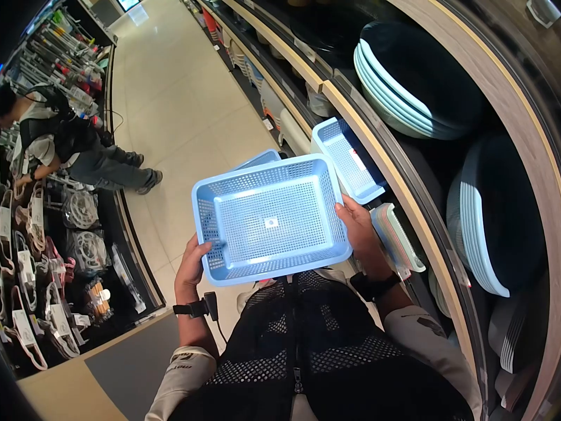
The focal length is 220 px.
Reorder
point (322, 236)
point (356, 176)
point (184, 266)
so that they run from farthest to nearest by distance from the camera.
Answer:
1. point (356, 176)
2. point (322, 236)
3. point (184, 266)

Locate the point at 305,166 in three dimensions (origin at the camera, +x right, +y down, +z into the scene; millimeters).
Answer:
(56, -101, 484)

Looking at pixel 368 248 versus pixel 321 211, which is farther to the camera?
pixel 321 211

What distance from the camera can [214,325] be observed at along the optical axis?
1.514ft

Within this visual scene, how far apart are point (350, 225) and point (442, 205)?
7.82 inches

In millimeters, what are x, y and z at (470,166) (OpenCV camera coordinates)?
(295, -70, 234)

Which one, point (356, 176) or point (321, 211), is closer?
point (321, 211)

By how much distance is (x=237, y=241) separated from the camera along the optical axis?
518mm

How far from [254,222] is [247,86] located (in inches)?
57.07

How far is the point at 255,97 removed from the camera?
5.017ft

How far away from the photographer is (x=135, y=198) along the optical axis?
163.2cm

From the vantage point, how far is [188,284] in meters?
0.442

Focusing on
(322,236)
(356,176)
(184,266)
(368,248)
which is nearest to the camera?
(368,248)

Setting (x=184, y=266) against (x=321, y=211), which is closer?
(x=184, y=266)

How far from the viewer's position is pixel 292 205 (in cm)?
52.0

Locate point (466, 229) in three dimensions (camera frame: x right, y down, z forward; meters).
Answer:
(0.279, 0.030, 0.236)

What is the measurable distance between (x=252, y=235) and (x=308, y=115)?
0.502 m

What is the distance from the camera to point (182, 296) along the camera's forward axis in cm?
42.4

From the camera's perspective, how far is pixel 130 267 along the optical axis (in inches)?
55.03

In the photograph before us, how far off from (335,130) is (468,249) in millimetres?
462

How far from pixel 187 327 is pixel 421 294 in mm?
770

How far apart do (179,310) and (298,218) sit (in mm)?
357

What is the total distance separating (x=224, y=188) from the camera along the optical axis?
506 millimetres
